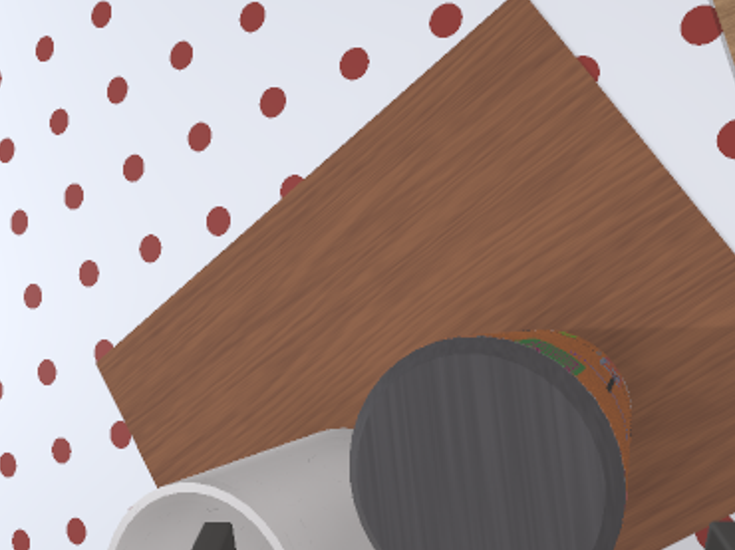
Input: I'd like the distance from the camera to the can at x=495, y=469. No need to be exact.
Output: About 13 cm.
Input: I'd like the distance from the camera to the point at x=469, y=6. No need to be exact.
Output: About 27 cm.
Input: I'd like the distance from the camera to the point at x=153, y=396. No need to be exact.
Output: About 33 cm.
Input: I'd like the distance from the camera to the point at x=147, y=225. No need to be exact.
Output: About 34 cm.
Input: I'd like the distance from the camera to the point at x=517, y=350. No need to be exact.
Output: About 13 cm.
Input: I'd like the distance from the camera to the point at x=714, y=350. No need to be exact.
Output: About 22 cm.
